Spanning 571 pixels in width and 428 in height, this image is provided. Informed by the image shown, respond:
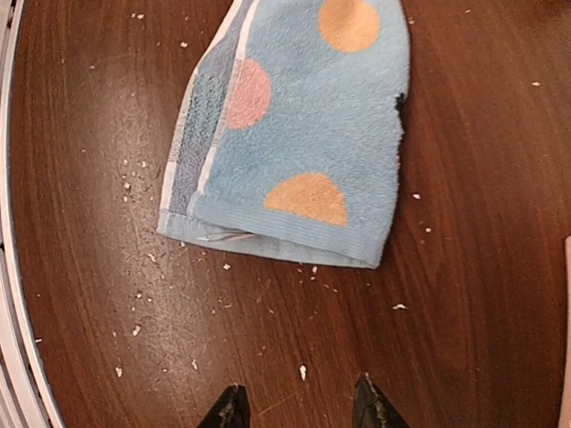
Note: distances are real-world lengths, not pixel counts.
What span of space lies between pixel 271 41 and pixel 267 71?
0.064 feet

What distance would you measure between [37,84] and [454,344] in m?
0.355

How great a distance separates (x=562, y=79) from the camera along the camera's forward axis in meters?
0.204

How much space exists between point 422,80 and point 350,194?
0.101 metres

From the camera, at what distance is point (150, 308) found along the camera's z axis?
0.186 m

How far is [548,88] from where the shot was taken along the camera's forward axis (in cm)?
20.3

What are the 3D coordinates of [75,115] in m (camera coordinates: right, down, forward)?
(-0.148, -0.069, 0.199)

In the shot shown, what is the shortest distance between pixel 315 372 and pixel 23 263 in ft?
0.696

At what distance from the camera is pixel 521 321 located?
184mm

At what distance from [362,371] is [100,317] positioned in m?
0.166

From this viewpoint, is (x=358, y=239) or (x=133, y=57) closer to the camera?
(x=358, y=239)

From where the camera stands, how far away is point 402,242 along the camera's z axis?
190mm

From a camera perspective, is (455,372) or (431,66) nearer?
(455,372)

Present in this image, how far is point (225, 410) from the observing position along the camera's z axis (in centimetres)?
7.5

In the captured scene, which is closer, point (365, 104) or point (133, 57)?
point (365, 104)

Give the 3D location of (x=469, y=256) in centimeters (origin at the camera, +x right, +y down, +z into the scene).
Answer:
(11.5, 2.6, 18.9)

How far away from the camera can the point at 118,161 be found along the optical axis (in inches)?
7.70

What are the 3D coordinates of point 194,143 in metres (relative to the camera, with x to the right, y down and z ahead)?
(-0.054, -0.042, 0.196)

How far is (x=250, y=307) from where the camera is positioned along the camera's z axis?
0.612 ft

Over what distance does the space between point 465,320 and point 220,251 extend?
6.20 inches

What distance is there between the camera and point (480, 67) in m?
0.203
